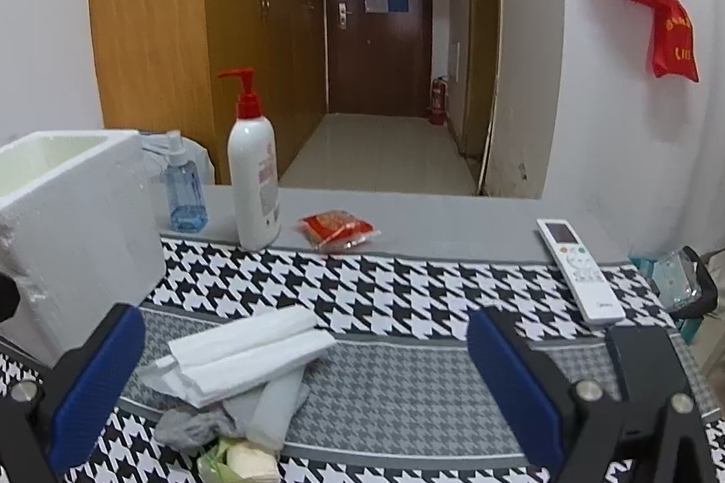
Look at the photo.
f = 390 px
If the arm is centered on the white remote and needs to be centered on the blue spray bottle located at [185, 185], does it move left or right in the camera view?
=> left
Which way must the camera pan, right or left, for the grey sock located at [193, 428] to leave the frame without ever passing the middle?
=> right
On which side should I place a label so it sits over the grey sock located at [193, 428], right or left?
=> left
If objects were handed over in order from the top of the image to the bottom, which of the white remote or the grey sock located at [193, 428] would be handed over first?
=> the white remote
Suppose the image were accidentally flipped horizontally. Would the white remote then show up to the left or right of the blue spray bottle located at [185, 185]?
=> left
